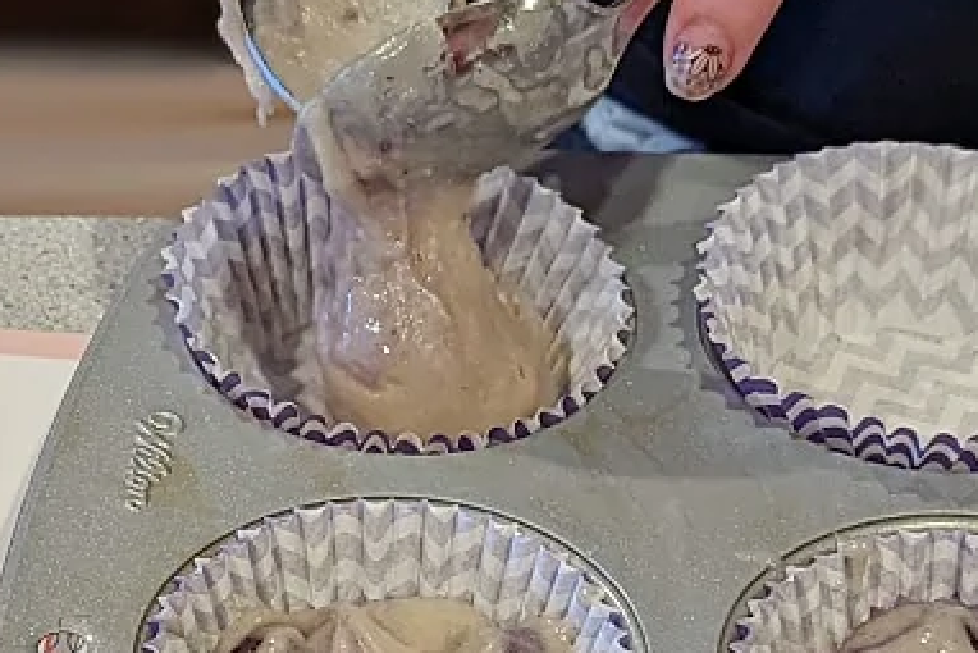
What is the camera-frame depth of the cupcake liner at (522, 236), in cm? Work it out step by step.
Edges: (160, 280), (631, 330)
Actual size across the view ≈ 7.8 cm
Size in the image = √((631 − 160)² + (330 − 280)²) = 474 px
Focal length ≈ 2360 px
Depth = focal length × actual size / size in the image = 2360 × 7.8 / 474 = 38.8 cm
